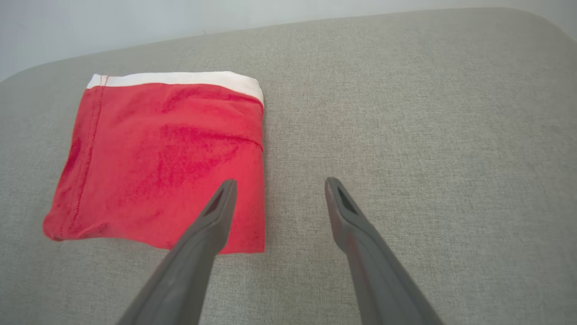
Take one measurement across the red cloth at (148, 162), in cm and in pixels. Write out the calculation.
True span ≈ 16.1 cm
Endpoints: (66, 162), (262, 162)
Span in pixels = 262 − 66 = 196 px
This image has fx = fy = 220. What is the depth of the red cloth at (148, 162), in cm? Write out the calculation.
Depth = focal length × true span ÷ span in pixels = 220 × 16.1 ÷ 196 = 18.1 cm
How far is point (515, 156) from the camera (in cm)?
17.9
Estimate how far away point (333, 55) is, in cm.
27.0
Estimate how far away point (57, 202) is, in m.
0.154
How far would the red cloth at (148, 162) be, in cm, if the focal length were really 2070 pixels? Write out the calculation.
Depth = focal length × true span ÷ span in pixels = 2070 × 16.1 ÷ 196 = 170.0 cm
